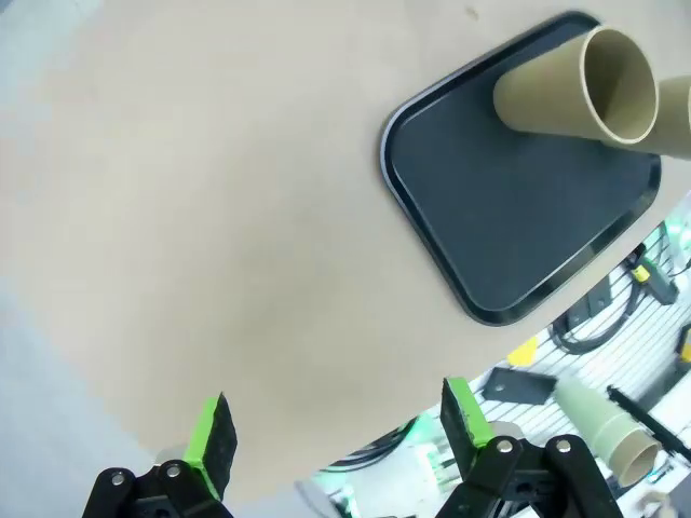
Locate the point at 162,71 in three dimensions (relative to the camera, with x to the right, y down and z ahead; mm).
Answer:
(-174, -184, 316)

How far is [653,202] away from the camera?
0.405 metres

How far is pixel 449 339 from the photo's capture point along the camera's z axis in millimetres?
420

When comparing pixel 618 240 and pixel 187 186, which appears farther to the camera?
pixel 618 240

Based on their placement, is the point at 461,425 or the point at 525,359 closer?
the point at 461,425

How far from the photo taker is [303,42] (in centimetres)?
32.4

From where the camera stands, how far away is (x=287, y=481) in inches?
17.84

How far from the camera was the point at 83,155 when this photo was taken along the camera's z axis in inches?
12.86

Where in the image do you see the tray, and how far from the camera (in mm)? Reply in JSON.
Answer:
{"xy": [507, 205], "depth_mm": 384}

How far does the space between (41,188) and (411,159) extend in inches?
15.51

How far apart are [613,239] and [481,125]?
0.224m

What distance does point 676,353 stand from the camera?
2.256 feet

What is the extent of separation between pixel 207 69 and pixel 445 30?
9.20 inches

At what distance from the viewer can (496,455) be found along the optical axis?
94 millimetres

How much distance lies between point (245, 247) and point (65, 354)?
0.889ft

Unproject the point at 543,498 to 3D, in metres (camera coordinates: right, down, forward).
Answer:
(0.058, 0.068, 0.089)

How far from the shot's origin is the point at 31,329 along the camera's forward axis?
0.366 meters

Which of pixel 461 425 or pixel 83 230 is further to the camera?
pixel 83 230
